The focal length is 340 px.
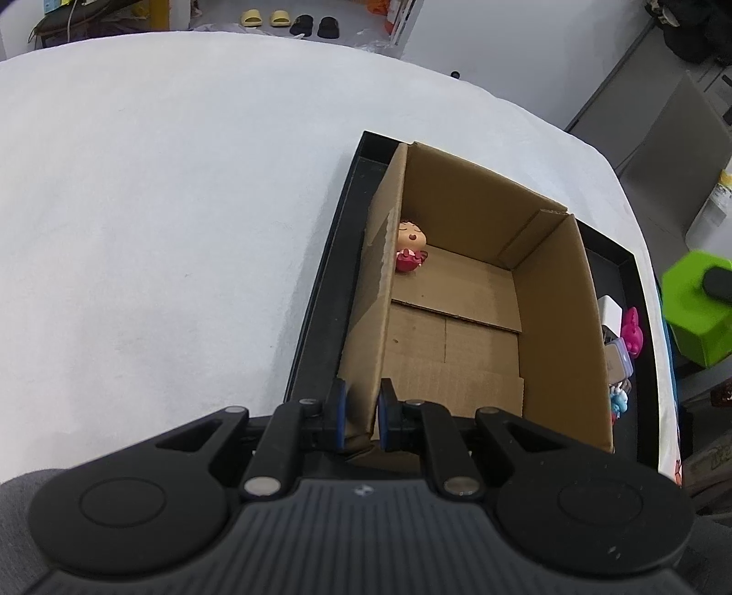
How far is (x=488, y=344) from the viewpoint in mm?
272

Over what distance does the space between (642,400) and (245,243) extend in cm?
47.7

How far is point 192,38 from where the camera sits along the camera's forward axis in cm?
39.7

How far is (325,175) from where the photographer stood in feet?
1.048

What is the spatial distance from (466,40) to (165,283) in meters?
1.509

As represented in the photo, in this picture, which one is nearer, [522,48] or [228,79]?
[228,79]

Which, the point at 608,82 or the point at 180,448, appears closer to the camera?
the point at 180,448

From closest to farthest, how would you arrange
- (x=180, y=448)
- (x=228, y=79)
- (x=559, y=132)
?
(x=180, y=448), (x=228, y=79), (x=559, y=132)

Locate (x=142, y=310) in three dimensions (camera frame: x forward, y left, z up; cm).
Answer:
(22.3, 16.8, -0.3)

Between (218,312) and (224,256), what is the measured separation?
0.048m

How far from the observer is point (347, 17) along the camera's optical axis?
4.910 ft

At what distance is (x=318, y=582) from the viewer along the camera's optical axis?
35 mm

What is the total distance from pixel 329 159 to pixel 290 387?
0.233 meters

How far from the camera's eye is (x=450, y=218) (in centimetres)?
27.0

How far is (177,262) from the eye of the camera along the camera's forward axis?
24.5 cm

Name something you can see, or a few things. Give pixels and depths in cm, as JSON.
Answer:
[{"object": "matt brown corrugated cardboard box", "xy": [462, 293], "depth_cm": 28.3}]

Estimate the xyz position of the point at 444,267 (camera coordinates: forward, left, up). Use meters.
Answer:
(0.291, -0.071, 0.033)

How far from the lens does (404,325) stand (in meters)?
0.260
